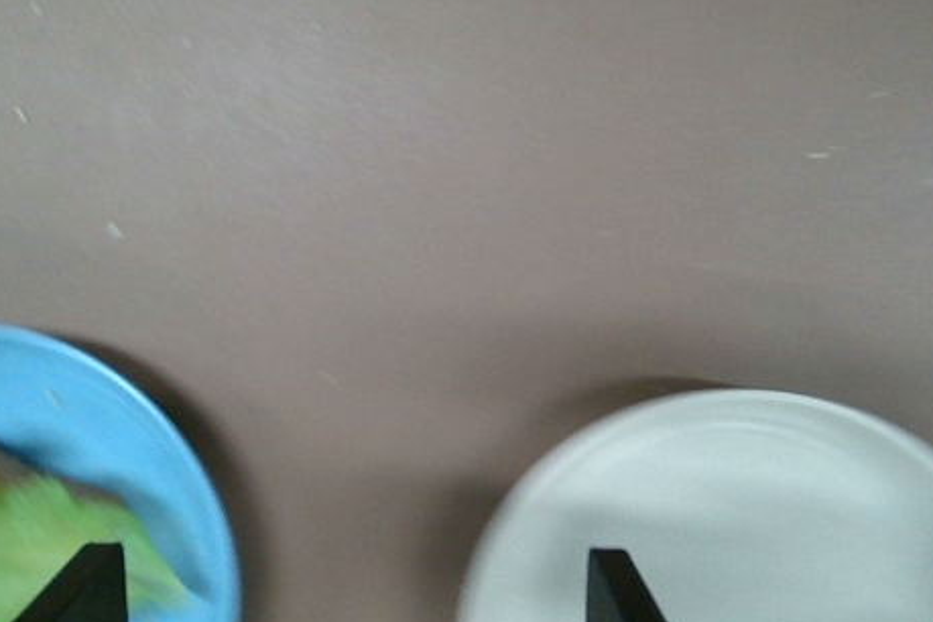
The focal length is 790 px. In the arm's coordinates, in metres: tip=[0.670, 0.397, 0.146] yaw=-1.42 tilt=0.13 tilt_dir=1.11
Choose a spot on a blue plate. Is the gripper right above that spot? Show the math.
Blue plate: at (15, 387)
Going straight down, the gripper lands at: (424, 418)
Offset right in the image ≈ -0.162 m
Offset up in the image ≈ 0.013 m
Image right, in the arm's axes = (cos(yaw), sin(yaw)) = (cos(-1.42), sin(-1.42)) = (0.150, -0.989)
Image up, in the arm's axes = (-sin(yaw), cos(yaw)) = (0.989, 0.150)
Move = offset right × image right + offset up × image up = -0.162 × (0.150, -0.989) + 0.013 × (0.989, 0.150) = (-0.011, 0.162) m
Target = tip + move = (0.670, 0.397) + (-0.011, 0.162) = (0.659, 0.559) m
Distance to move = √((-0.011)² + 0.162²) = 0.162 m
Lined up (within 0.02 m)? 0.162 ≥ 0.02, so no
